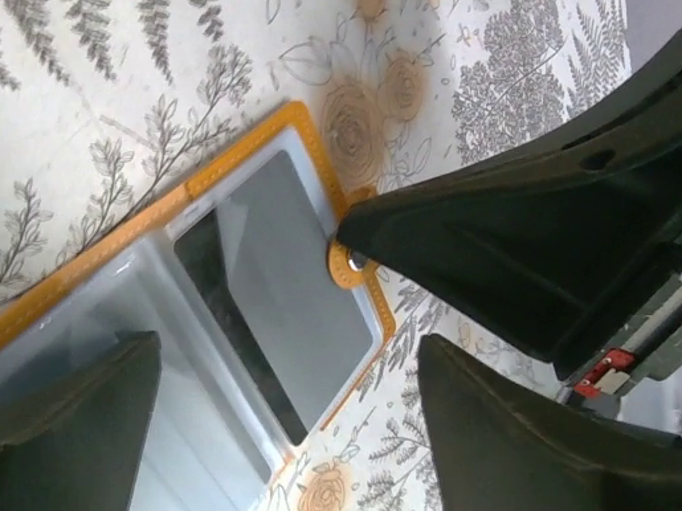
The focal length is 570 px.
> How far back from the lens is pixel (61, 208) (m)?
0.136 m.
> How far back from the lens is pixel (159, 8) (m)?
0.155 m.
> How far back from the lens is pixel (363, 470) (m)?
0.236 m.
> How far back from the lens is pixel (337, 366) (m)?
0.215 m.
